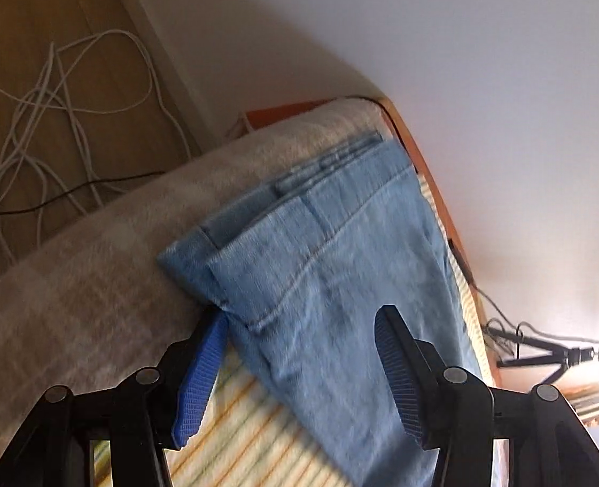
Input: Distance of the spot at 29,280 from the lens?
Output: 7.6 cm
Input: Give the depth of the spot at 381,199 relative to the camera.
Output: 20.6 cm
Input: How far is the spot at 349,132 from the checked blanket at 41,300?
Output: 20.8 cm
